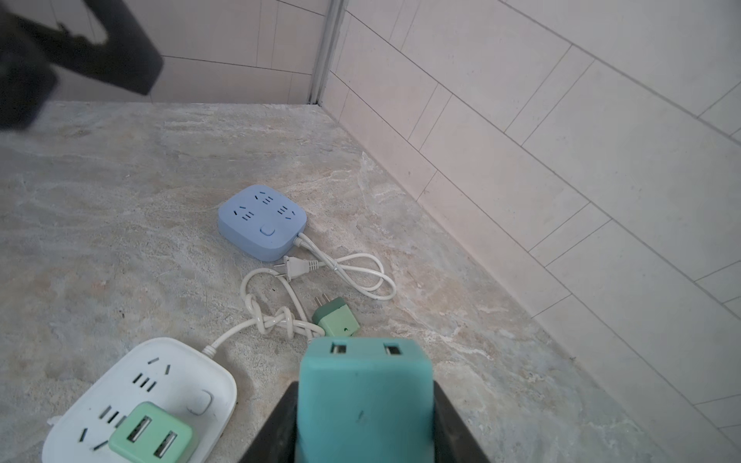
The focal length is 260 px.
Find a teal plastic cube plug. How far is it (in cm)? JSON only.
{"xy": [366, 406], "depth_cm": 7.3}
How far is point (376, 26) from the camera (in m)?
0.565
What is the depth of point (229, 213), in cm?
33.5
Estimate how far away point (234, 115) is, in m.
0.522
